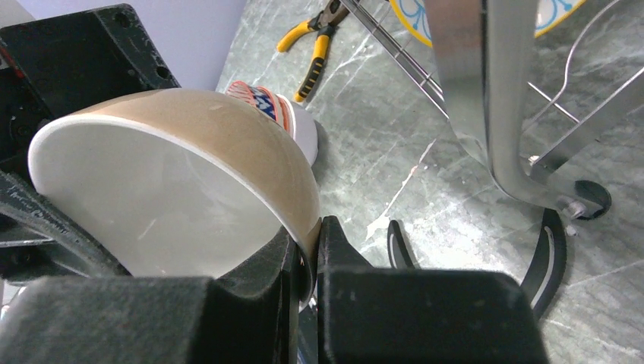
Q1. Would you say the spot at pixel (x=289, y=273) or the spot at pixel (x=418, y=170) is farther from the camera?
A1. spot at pixel (x=418, y=170)

Q2. does the spot at pixel (x=371, y=82) sit closer to the lens than the spot at pixel (x=621, y=100) does
Return a boolean.
A2. False

Q3. The spot at pixel (x=598, y=89) is how far from the camera? (in centimeters) Leave out the unit.
A3. 19.4

Q4. Checking: how far is the spot at pixel (x=551, y=161) from my camera right now? (in centimeters) Leave out the unit.
A4. 15.4

Q5. So how far away from us is the spot at pixel (x=83, y=42) in this picture? (in centimeters) Leave out the unit.
A5. 17.0

Q6. In the actual world, the spot at pixel (x=418, y=170) is how far from the spot at pixel (x=371, y=82)? (in centimeters) Leave out the unit.
A6. 11.2

